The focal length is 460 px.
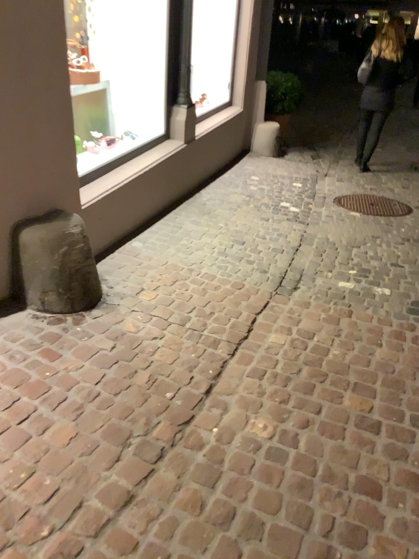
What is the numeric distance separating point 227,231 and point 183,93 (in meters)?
1.36

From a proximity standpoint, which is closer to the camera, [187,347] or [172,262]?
[187,347]

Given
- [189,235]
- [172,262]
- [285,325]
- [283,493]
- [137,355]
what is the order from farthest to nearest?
[189,235], [172,262], [285,325], [137,355], [283,493]

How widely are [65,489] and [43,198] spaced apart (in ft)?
4.68

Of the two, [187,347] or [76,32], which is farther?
[76,32]

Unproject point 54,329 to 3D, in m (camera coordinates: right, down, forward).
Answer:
(-0.73, 0.27, 2.18)

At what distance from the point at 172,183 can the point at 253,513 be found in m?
3.08

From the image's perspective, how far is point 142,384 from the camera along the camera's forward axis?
1.92m

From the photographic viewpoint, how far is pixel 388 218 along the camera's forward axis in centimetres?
420

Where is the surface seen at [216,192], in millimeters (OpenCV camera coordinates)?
(73, -797, 4520)

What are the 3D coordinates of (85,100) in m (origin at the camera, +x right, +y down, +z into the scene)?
(-1.07, -1.49, 3.97)

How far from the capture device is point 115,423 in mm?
1714

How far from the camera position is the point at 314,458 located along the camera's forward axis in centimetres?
162

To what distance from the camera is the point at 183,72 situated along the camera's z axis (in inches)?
157

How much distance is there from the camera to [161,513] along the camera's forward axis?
1.40 m

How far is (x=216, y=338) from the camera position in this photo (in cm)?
229

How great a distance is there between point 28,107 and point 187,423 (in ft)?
5.12

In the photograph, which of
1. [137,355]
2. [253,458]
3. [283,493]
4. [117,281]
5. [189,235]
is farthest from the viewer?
[189,235]

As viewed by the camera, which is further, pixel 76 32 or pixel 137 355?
pixel 76 32

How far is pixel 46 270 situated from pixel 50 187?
44 centimetres

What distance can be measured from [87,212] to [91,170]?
40cm

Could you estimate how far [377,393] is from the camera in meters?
1.97

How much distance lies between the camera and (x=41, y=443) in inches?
62.8
